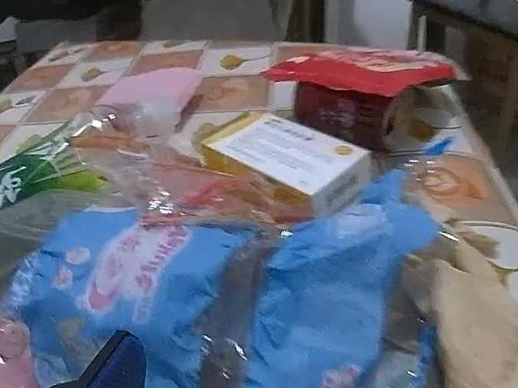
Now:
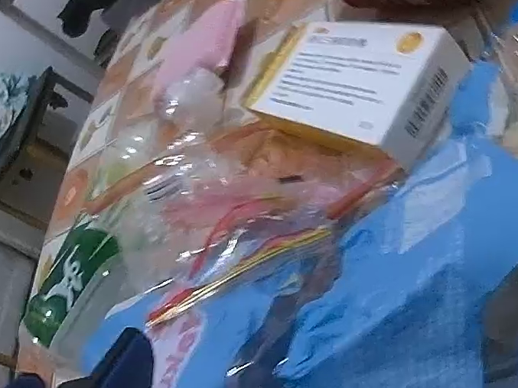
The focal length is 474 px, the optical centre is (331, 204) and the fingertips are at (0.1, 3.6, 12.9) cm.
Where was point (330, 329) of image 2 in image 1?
[304, 253]
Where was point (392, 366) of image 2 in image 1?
[338, 284]
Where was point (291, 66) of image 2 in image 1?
[247, 132]
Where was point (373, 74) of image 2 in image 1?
[313, 158]
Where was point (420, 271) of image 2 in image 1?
[366, 233]
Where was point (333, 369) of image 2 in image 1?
[305, 272]
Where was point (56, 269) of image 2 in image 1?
out of view
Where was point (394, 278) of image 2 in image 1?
[346, 238]
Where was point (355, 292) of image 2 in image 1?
[320, 240]
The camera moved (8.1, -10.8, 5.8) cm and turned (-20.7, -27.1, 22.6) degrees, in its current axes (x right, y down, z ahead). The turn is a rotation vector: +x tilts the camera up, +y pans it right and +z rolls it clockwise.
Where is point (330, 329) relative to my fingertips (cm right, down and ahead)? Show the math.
Match in image 1: (304, 253)
Lens distortion: small
Corrected for the turn = (304, 253) rotated by (20.7, 27.1, -22.6) degrees = (527, 35)
Disparity in y = 35 - 329 = -294 px
Pixels from centre = 35 - 204 = -169 px
Depth = (focal length * move down - pixels from centre * move ahead) / disparity = (474 * (-10.8) - (-169) * 5.8) / (-294) = (-5119.2 - (-980.2)) / (-294) = -4139 / (-294) = 14.1 cm
Right of the camera = (x - centre x) * depth / focal length = (330 - 331) * 14.1 / 474 = 0.0 cm
Down from the camera = (y - centre y) * depth / focal length = (329 - 204) * 14.1 / 474 = 3.7 cm
Offset = (right, down, depth) - fingertips = (0.0, 3.7, 14.1) - (0.1, 3.6, 12.9) = (-0.1, 0.1, 1.2) cm
Between the fingers? maybe
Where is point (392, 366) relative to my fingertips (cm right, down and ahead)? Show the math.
Match in image 1: (338, 284)
Lens distortion: small
Corrected for the turn = (338, 284) rotated by (20.7, 27.1, -22.6) degrees = (579, 51)
Disparity in y = 51 - 366 = -315 px
Pixels from centre = 51 - 204 = -153 px
Depth = (focal length * move down - pixels from centre * move ahead) / disparity = (474 * (-10.8) - (-153) * 5.8) / (-315) = (-5119.2 - (-887.4)) / (-315) = -4231.8 / (-315) = 13.4 cm
Right of the camera ≈ 1.8 cm
Down from the camera ≈ 4.8 cm
Offset = (right, down, depth) - fingertips = (1.8, 4.8, 13.4) - (0.1, 3.6, 12.9) = (1.7, 1.2, 0.5) cm
Between the fingers? maybe
